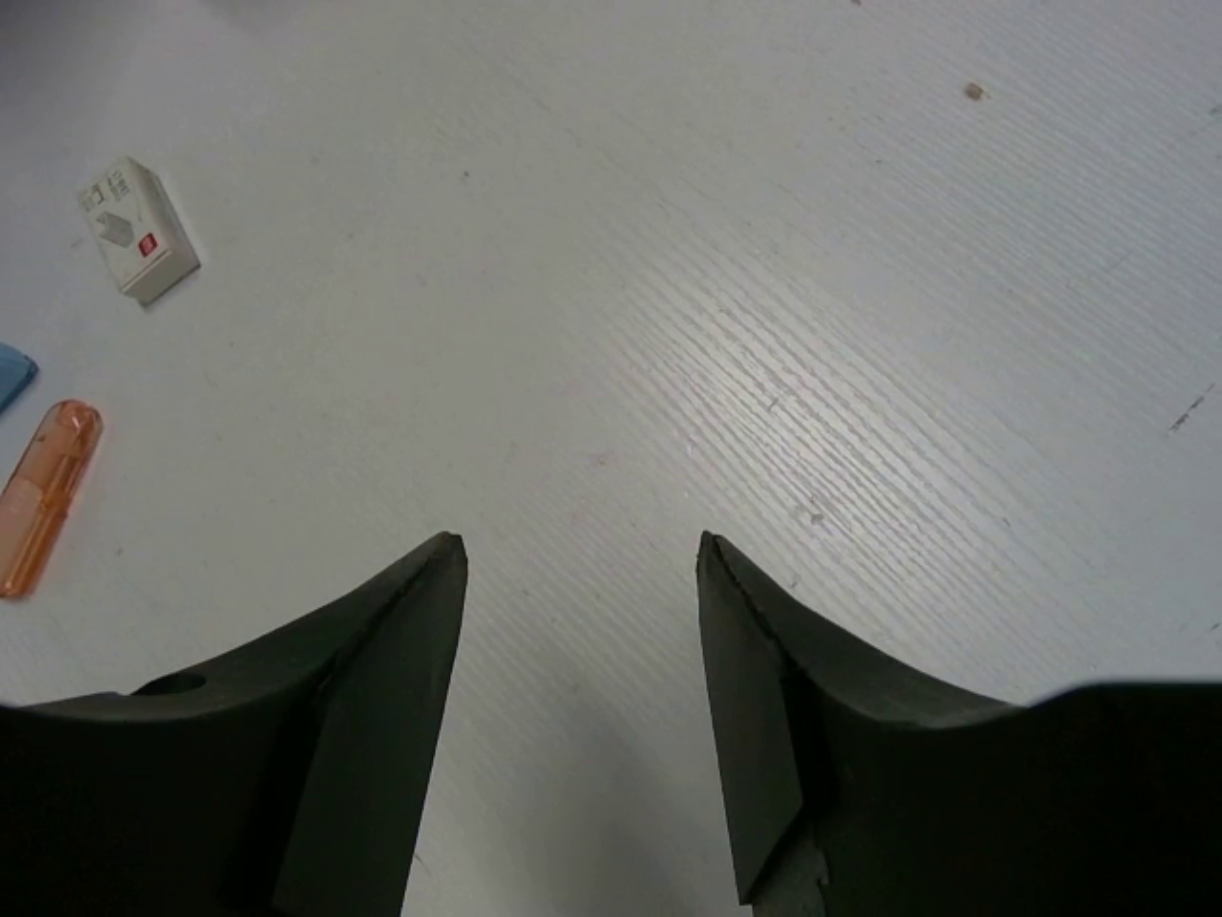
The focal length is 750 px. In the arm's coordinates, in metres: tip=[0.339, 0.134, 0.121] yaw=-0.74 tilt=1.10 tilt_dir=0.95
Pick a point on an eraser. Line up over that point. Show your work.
Eraser: at (138, 230)
Where the gripper would land: (660, 582)
Error right in the image ≈ -0.217 m
Error up in the image ≈ 0.143 m
Image right, in the arm's axes = (cos(yaw), sin(yaw)) = (cos(-0.74), sin(-0.74)) = (0.738, -0.674)
Image up, in the arm's axes = (-sin(yaw), cos(yaw)) = (0.674, 0.738)
Move = error right × image right + error up × image up = -0.217 × (0.738, -0.674) + 0.143 × (0.674, 0.738) = (-0.064, 0.252) m
Goal = tip + move = (0.339, 0.134) + (-0.064, 0.252) = (0.275, 0.386) m
Length of the move = √((-0.064)² + 0.252²) = 0.260 m
Lined up before moving (within 0.02 m)? 0.260 ≥ 0.02, so no
